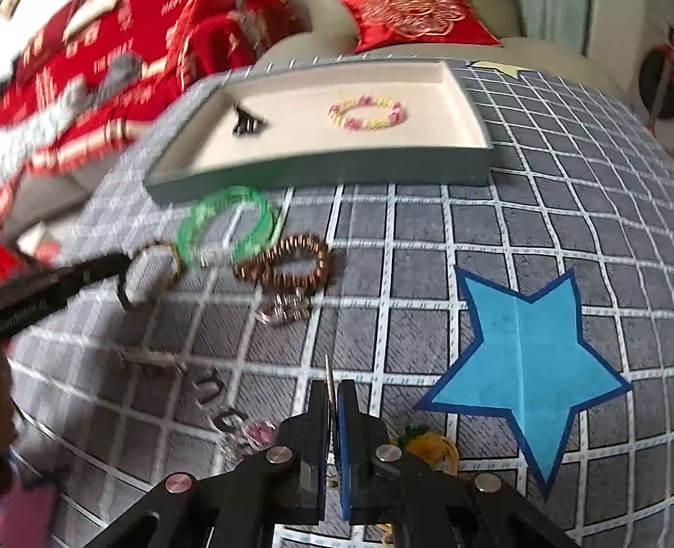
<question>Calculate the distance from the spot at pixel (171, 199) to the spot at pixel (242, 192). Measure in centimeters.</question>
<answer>approx. 7.4 cm</answer>
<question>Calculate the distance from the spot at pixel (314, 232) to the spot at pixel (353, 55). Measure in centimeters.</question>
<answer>approx. 78.4 cm</answer>
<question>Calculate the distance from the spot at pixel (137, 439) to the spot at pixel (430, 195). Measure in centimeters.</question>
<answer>approx. 25.7 cm</answer>
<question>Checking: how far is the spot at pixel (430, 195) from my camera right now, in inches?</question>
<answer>approx. 8.8 in</answer>
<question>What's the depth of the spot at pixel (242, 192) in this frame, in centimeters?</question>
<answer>approx. 24.3 cm</answer>
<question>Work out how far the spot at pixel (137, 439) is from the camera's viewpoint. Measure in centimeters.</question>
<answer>approx. 15.2 cm</answer>
